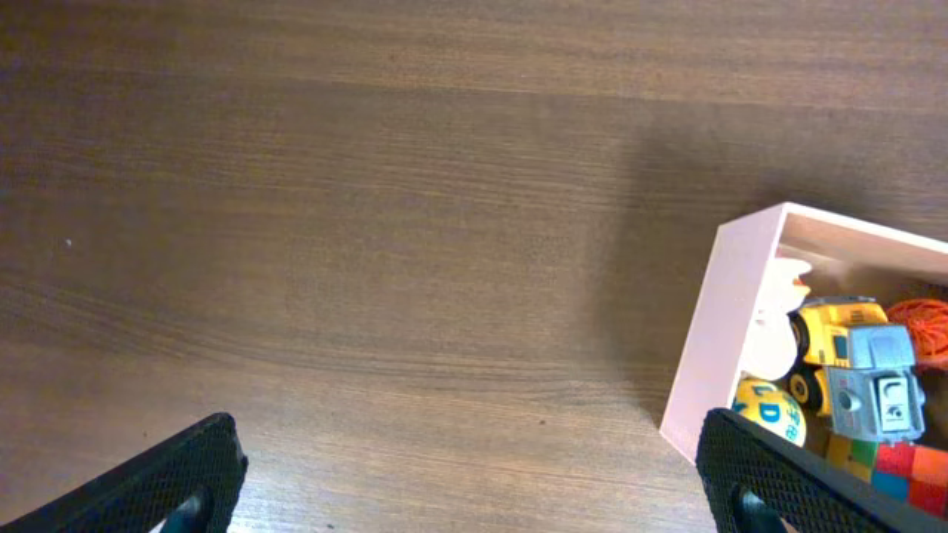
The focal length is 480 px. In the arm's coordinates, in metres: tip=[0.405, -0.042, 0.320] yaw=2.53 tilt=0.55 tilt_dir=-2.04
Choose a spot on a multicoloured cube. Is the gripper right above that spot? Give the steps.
Multicoloured cube: pixel (904, 468)
Going straight down, the gripper lands at: (506, 340)
Gap right in the picture: about 0.286 m
Gap up in the picture: about -0.084 m
Picture right, in the arm's axes = (cos(yaw), sin(yaw)) = (cos(2.53), sin(2.53)) = (-0.819, 0.574)
Picture up, in the arm's axes = (-sin(yaw), cos(yaw)) = (-0.574, -0.819)
Move = gap right * picture right + gap up * picture up = 0.286 * (-0.819, 0.574) + (-0.084) * (-0.574, -0.819) = (-0.186, 0.233) m
New position = tip + move = (0.405, -0.042) + (-0.186, 0.233) = (0.219, 0.191) m
Distance to move = sqrt((-0.186)^2 + 0.233^2) = 0.298 m
Lined up (within 0.02 m)? 0.298 >= 0.02, so no
